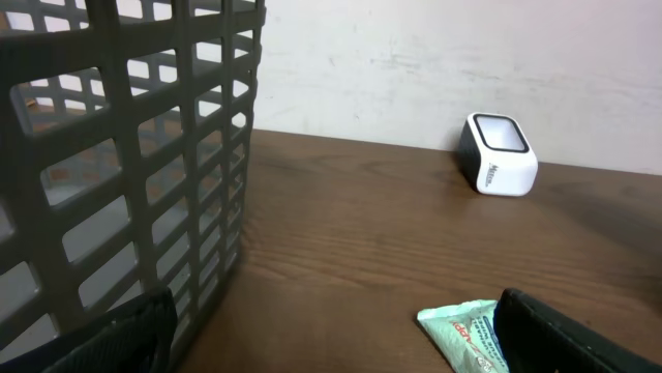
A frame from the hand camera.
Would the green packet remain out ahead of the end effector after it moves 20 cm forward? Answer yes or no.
No

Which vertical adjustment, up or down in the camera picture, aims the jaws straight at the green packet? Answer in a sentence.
For the jaws to point directly at the green packet, the camera frame direction is down.

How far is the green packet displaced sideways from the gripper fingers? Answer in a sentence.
Seen from the wrist camera, the green packet is offset from the fingertips by 10.1 cm right.

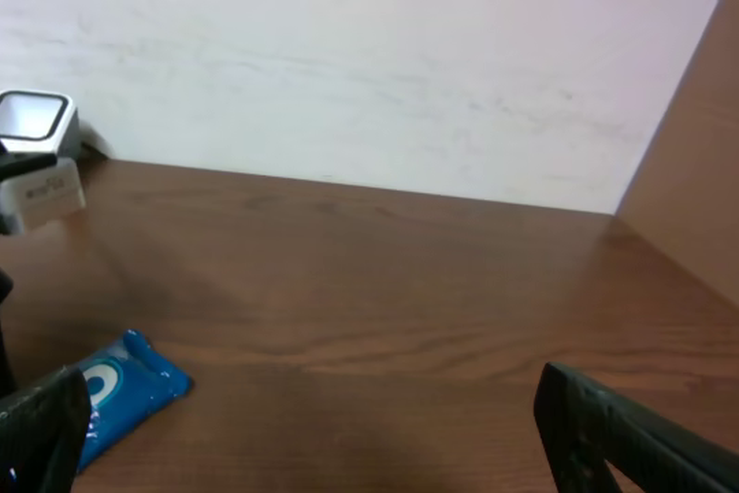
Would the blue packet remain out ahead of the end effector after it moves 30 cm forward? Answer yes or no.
No

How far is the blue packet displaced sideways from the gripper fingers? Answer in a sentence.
Seen from the wrist camera, the blue packet is offset from the fingertips by 10.2 cm left.

